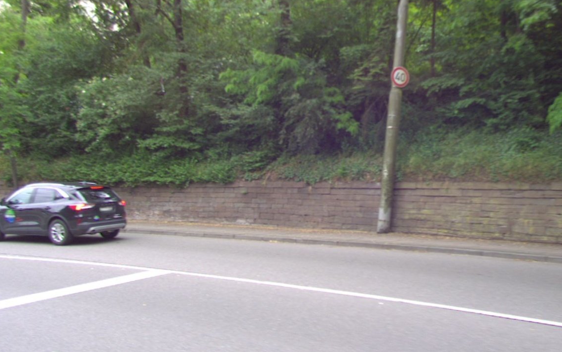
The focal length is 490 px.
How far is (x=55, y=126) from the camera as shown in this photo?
2423 cm

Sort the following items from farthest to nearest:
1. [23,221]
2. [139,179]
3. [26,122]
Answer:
[26,122]
[139,179]
[23,221]

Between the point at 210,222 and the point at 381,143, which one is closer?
the point at 381,143

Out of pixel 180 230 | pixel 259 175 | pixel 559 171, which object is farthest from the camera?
pixel 259 175

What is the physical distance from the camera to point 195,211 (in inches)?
774

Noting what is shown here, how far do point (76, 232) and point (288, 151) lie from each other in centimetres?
774

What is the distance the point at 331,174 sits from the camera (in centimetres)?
1653

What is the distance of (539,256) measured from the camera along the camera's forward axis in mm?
8957

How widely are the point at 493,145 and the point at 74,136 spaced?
1845cm

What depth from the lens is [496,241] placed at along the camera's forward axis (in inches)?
472

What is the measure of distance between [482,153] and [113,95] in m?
15.4

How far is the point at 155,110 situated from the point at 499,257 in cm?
1804

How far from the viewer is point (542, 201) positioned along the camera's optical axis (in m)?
11.8

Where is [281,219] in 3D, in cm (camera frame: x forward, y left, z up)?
(1742, -4, -151)

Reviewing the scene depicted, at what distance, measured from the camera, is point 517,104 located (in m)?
13.8

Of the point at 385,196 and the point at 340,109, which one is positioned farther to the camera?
the point at 340,109

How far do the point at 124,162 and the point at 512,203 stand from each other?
1567 centimetres

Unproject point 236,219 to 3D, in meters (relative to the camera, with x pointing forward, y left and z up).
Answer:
(18.56, 1.62, -1.57)

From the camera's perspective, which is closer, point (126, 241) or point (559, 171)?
point (559, 171)

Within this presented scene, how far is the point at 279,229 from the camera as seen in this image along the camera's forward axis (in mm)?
16735

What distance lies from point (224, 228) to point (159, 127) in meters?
6.12

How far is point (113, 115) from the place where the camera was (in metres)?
20.9

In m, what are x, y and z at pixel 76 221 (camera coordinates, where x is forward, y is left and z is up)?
(13.56, 5.28, -1.17)
